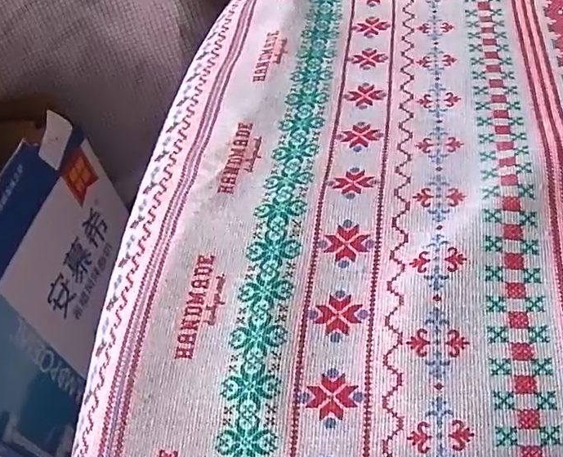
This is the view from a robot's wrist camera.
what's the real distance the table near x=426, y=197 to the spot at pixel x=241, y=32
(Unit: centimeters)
roughly 16.2 centimeters
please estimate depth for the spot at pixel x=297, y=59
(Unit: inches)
11.5 inches or so.
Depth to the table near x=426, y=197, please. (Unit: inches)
The camera is 8.5 inches from the table near x=426, y=197.
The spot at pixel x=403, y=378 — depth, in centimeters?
17.3 centimeters.
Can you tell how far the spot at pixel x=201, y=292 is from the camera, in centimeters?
21.0 centimeters from the camera.
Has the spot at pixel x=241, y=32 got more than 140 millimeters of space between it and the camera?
yep
